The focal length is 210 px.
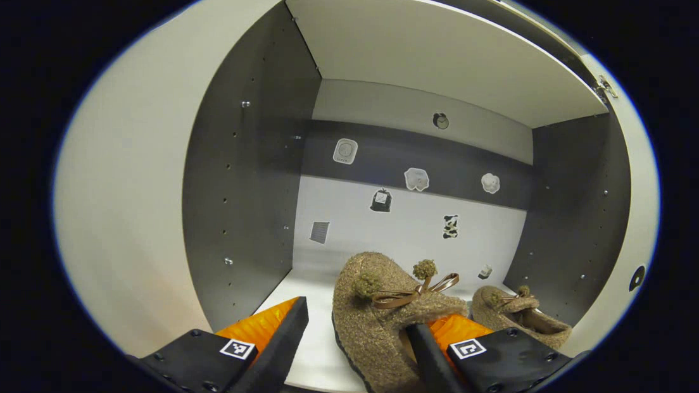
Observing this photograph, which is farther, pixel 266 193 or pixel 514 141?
pixel 514 141

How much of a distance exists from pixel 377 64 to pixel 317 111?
162 millimetres

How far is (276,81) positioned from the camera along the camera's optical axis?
20.1 centimetres

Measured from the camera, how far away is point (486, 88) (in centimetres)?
26.5

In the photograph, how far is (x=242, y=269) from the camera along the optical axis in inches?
7.91

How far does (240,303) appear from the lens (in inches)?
7.41

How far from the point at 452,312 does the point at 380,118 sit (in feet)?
1.24

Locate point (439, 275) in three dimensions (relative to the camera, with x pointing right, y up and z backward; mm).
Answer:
(204, -202, -395)

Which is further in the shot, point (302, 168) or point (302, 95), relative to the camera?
point (302, 168)

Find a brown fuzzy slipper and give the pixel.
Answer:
(387, 318)

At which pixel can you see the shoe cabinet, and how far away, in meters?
(247, 185), 0.202 meters

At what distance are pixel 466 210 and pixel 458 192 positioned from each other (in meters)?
0.05

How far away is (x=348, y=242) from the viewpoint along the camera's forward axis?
404 mm

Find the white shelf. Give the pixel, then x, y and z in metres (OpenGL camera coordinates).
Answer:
(313,355), at (-0.044, -0.212, -0.164)

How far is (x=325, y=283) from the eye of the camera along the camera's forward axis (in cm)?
37.2

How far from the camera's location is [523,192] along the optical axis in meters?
0.35

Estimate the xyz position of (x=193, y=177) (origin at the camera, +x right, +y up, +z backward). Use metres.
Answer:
(-0.111, 0.017, -0.112)

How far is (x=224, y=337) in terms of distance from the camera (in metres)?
0.06

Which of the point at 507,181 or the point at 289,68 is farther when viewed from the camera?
the point at 507,181

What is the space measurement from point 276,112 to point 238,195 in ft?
0.43
